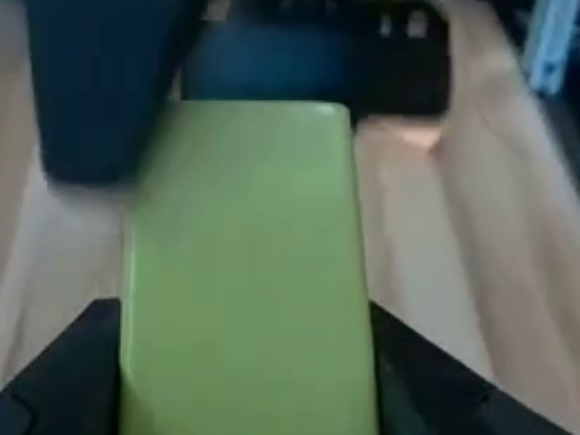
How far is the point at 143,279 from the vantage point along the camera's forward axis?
86 mm

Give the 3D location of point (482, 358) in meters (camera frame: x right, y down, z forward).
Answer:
(0.085, 0.064, 0.350)

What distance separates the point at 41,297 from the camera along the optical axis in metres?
0.280

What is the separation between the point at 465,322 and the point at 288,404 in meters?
0.290

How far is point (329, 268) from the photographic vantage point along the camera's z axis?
92mm

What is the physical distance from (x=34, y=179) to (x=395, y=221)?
0.606 feet

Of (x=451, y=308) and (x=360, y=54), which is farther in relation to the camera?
(x=451, y=308)

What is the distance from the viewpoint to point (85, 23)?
0.089 m

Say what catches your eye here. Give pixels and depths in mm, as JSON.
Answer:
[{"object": "light green bar block", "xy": [246, 320], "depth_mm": 87}]

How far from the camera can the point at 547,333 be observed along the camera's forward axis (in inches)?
14.79

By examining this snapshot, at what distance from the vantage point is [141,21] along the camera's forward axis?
8.7 centimetres

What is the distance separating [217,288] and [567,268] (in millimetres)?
360

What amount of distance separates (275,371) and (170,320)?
0.014m

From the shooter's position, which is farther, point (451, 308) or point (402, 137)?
point (402, 137)

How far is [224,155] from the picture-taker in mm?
95

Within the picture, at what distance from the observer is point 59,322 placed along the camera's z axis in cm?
27.7

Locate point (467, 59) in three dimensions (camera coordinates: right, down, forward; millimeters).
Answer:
(119, -109, 527)
